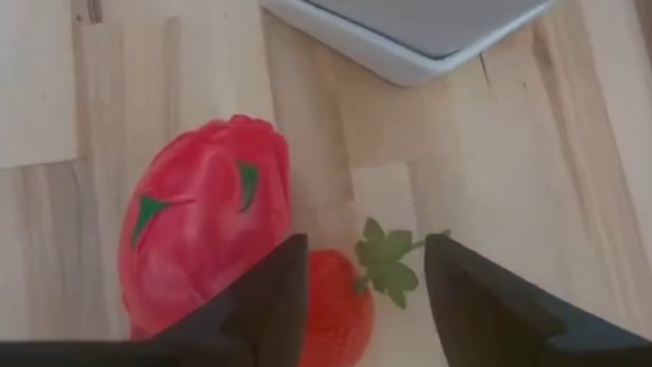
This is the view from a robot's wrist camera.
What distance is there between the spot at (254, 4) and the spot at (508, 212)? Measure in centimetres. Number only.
12.9
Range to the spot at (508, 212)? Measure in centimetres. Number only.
16.5
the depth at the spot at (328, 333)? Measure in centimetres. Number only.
12.3
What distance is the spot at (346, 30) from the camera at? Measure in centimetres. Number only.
14.4
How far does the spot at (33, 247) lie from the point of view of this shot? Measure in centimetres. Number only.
14.7
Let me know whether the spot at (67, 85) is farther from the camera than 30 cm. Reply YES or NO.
NO.
